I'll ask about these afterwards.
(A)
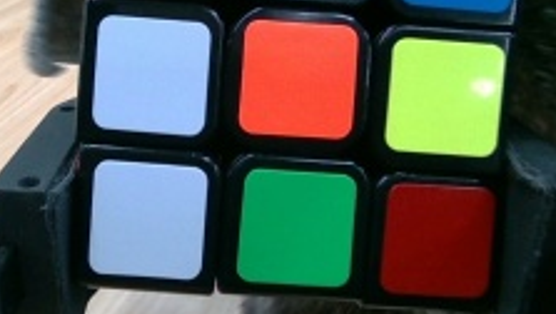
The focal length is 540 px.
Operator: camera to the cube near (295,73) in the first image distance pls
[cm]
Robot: The cube near (295,73) in the first image appears at a camera distance of 7.8 cm.
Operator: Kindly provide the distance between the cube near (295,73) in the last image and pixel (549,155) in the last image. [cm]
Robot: A string stretched from the cube near (295,73) in the last image to pixel (549,155) in the last image would measure 4.0 cm.
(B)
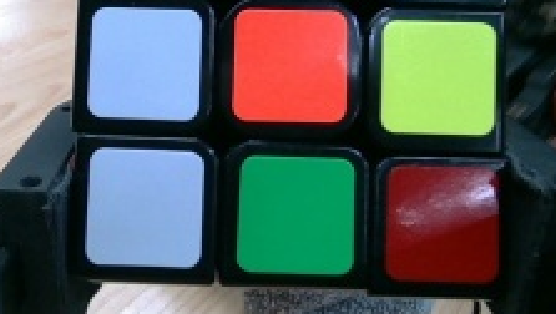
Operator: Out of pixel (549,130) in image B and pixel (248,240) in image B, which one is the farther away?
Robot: Measured from the camera, the farther of pixel (549,130) in image B and pixel (248,240) in image B is pixel (549,130) in image B.
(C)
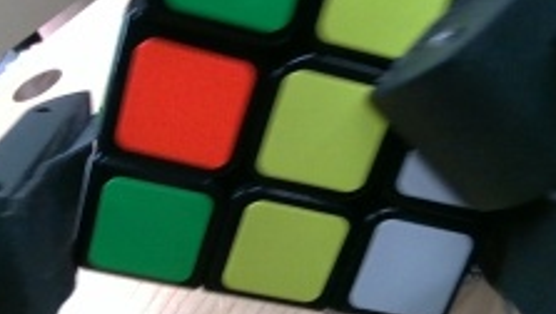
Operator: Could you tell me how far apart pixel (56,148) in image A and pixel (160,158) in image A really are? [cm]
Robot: The distance from pixel (56,148) in image A to pixel (160,158) in image A is 1.9 cm.
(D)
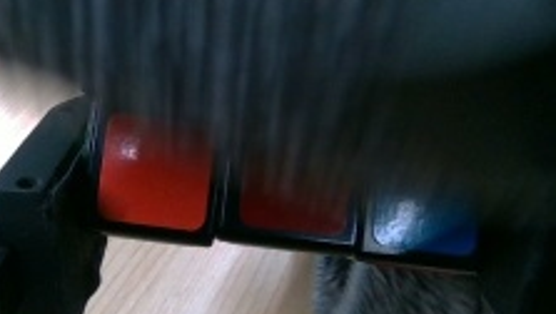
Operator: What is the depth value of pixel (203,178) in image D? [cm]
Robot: In camera coordinates, pixel (203,178) in image D has a depth of 8.1 cm.
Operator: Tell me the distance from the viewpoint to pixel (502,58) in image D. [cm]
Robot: The image puts pixel (502,58) in image D at a depth of 5.0 cm.
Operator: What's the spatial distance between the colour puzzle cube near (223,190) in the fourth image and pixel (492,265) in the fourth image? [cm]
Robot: The estimated distance from pixel (492,265) in the fourth image to the colour puzzle cube near (223,190) in the fourth image is 4.2 cm.
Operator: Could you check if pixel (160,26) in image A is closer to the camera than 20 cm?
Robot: Yes.
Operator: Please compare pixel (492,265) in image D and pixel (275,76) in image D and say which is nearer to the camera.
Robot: The nearer to the camera, of pixel (492,265) in image D and pixel (275,76) in image D, is pixel (275,76) in image D.
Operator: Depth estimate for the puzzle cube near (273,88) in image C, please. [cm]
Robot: The estimated depth of the puzzle cube near (273,88) in image C from the camera is 9.5 cm.
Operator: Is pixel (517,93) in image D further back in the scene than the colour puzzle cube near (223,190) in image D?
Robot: No.
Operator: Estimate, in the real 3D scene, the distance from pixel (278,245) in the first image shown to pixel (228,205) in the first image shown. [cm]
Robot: The distance from pixel (278,245) in the first image shown to pixel (228,205) in the first image shown is 0.9 cm.
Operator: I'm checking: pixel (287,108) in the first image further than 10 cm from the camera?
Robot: No.
